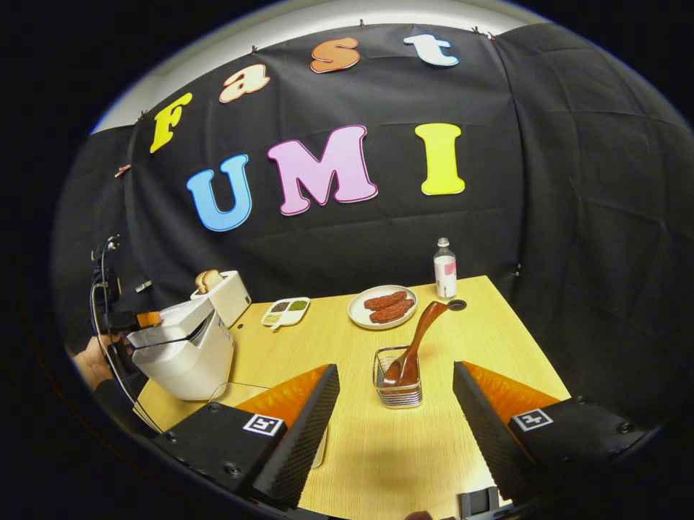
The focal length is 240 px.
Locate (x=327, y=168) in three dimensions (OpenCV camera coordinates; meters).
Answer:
(-0.078, -0.351, 0.735)

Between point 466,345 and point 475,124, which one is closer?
point 466,345

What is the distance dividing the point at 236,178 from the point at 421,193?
702mm

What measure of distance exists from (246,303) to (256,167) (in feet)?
1.942

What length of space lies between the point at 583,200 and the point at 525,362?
617 millimetres

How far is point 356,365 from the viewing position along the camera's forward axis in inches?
17.98

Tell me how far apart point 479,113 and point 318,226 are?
781mm

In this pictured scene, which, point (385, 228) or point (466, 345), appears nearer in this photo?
point (466, 345)

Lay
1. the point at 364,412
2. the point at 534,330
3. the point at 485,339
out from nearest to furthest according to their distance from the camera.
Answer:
the point at 364,412 → the point at 485,339 → the point at 534,330

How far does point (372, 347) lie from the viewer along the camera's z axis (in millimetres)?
503

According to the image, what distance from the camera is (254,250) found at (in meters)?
0.882

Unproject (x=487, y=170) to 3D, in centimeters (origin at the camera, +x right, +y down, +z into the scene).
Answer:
(48.8, -37.8, 66.4)

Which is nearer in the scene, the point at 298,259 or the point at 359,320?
the point at 359,320

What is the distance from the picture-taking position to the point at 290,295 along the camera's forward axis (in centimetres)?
94.2

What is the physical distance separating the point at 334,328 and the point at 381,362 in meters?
0.263

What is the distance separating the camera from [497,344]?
381 millimetres

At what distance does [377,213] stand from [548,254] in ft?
2.177

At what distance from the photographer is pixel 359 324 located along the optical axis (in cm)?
58.2

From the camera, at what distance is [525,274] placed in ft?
2.431

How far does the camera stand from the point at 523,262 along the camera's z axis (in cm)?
74.2

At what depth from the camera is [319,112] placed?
2.161 feet

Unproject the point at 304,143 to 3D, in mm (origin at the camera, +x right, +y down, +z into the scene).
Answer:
(-169, -458, 708)

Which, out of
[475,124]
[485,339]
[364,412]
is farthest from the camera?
[475,124]
